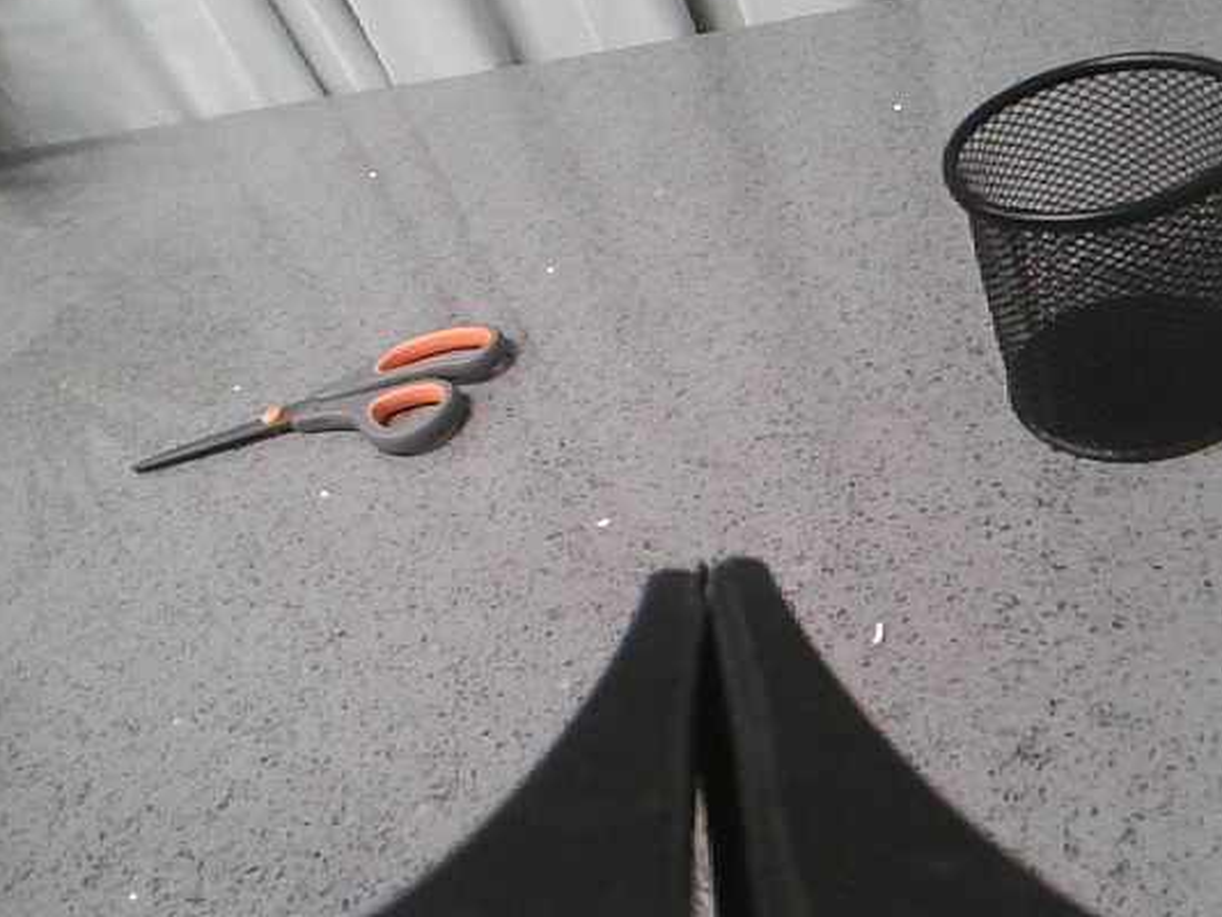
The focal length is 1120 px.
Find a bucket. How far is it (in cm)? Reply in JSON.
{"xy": [1124, 262], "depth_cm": 30.2}
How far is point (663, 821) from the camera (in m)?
0.07
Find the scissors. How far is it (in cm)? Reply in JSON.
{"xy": [340, 404], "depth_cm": 52.5}
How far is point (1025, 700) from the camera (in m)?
0.30
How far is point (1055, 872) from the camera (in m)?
0.26
